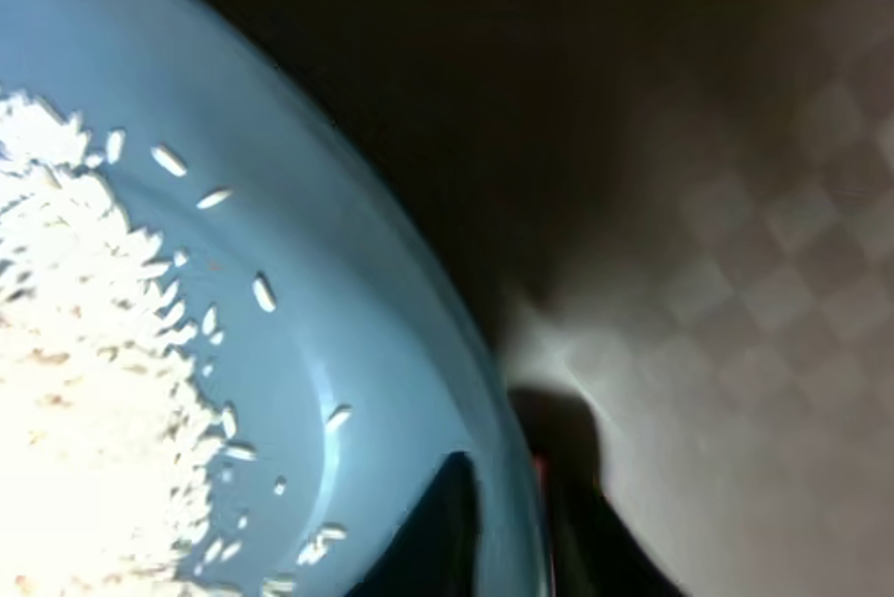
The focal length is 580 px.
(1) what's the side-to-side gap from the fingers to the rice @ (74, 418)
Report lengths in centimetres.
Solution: About 7.9 centimetres to the left, I think.
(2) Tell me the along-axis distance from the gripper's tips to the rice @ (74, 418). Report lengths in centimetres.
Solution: 1.2 centimetres forward.
